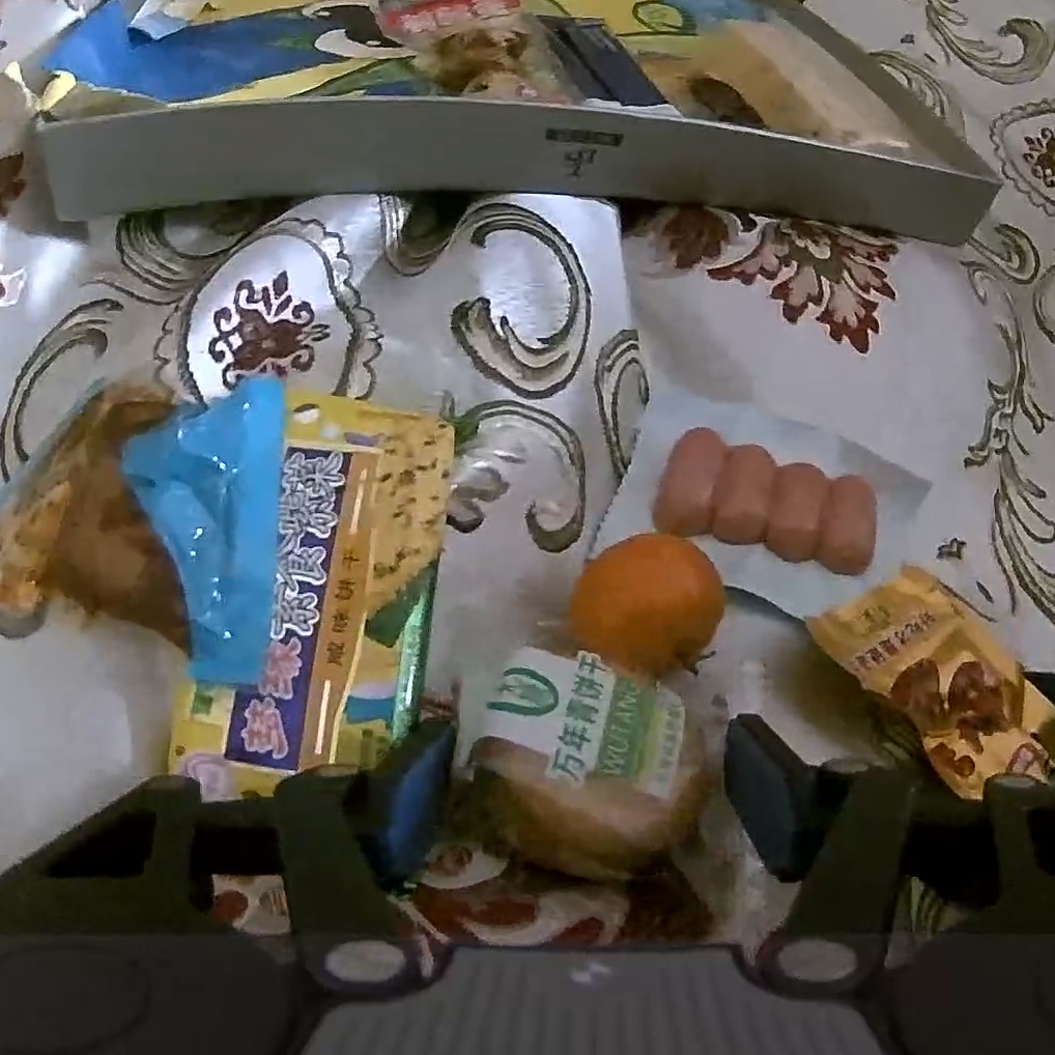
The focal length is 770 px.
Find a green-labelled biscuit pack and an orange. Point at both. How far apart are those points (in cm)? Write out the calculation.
Green-labelled biscuit pack: at (586, 760), depth ≈ 14.0 cm
Orange: at (647, 586), depth ≈ 16.8 cm
Difference in the image plane ≈ 3.4 cm
Depth difference = 16.8 - 14.0 = 2.8 cm
Total distance = √(difference in the image plane² + depth difference²) = √(3.4² + 2.8²) = 4.4 cm
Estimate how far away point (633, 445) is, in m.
0.223
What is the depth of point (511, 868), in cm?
14.7
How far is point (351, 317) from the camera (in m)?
0.204
